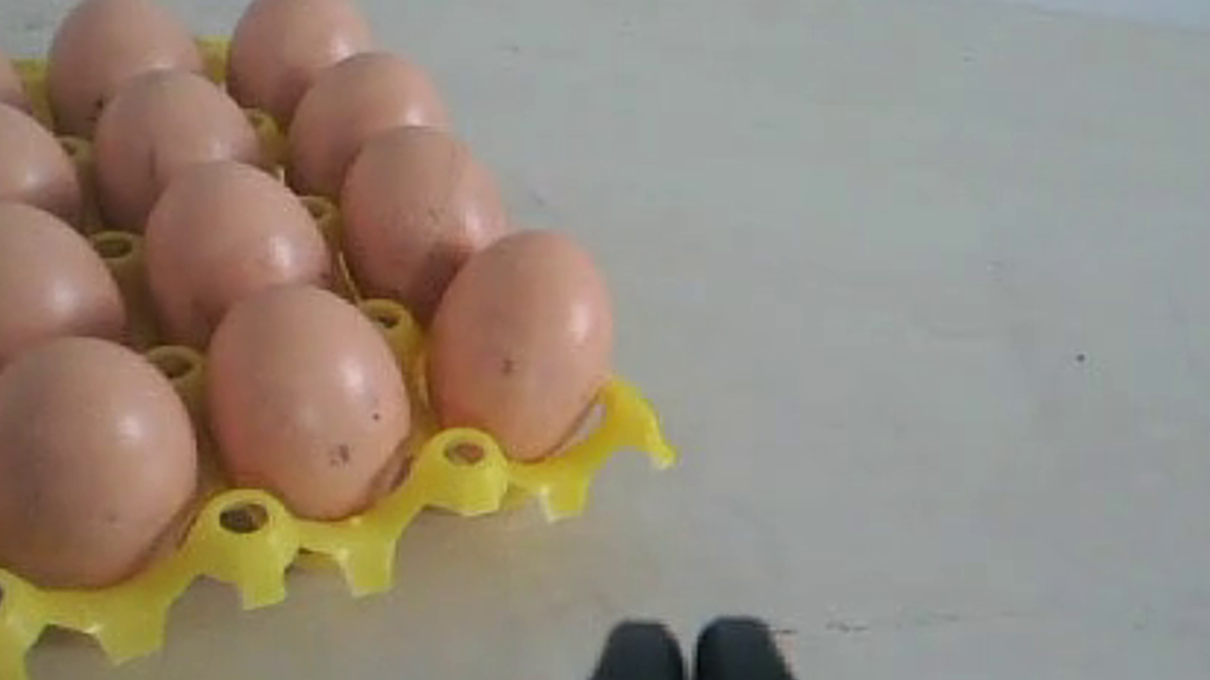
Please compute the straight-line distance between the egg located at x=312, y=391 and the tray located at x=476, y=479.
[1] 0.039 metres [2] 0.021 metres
1
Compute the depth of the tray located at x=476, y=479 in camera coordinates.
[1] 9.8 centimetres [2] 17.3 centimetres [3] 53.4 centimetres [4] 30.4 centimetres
4
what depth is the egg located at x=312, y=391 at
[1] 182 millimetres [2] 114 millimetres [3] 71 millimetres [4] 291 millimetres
4
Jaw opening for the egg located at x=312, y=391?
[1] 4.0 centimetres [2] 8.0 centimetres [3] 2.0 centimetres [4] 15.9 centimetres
1
